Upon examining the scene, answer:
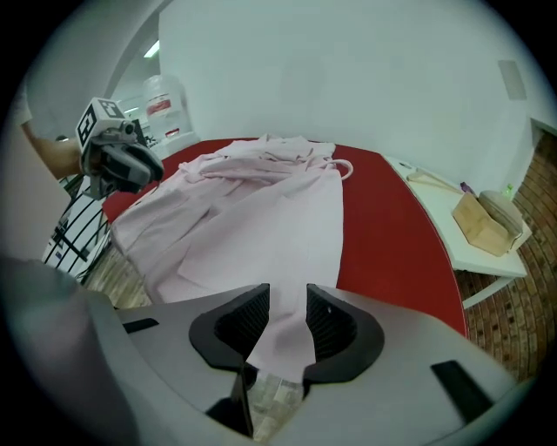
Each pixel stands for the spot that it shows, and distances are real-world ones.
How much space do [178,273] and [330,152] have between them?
20.31 inches

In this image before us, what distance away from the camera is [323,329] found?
2.90 inches

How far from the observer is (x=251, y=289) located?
94mm

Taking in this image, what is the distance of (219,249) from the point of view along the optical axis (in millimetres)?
158

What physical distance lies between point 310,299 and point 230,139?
93.2cm

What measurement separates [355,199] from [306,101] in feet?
1.982

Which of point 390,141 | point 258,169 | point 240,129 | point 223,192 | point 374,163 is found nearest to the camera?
point 223,192

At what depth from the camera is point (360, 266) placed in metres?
0.146

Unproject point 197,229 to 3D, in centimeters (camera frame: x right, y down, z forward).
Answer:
(-13.4, 1.2, 18.0)

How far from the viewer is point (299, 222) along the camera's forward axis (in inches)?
7.27

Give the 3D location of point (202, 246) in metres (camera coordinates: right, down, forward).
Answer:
(-0.111, 0.034, 0.159)

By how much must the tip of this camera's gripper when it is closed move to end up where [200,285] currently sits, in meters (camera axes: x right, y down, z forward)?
(-0.088, 0.019, 0.020)

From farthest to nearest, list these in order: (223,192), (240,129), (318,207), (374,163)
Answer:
(240,129)
(374,163)
(223,192)
(318,207)

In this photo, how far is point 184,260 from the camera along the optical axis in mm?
144

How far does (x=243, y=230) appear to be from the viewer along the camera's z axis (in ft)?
0.581

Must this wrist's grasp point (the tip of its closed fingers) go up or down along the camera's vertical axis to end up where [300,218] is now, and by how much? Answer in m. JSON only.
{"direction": "up", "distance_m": 0.058}

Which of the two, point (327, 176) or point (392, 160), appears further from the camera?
point (392, 160)

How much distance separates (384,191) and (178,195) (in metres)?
0.493

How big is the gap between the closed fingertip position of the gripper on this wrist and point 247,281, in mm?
48

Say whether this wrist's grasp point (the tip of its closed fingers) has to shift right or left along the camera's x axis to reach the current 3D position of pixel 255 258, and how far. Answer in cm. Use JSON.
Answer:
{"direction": "left", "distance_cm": 2.7}

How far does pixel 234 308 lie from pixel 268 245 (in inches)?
3.86

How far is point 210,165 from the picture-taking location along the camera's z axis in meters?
0.342

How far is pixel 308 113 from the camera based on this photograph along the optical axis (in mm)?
544

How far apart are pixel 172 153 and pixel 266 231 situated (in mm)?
958

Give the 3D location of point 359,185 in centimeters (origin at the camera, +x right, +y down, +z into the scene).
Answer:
(17.9, -8.5, 28.5)

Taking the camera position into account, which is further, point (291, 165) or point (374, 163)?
point (374, 163)
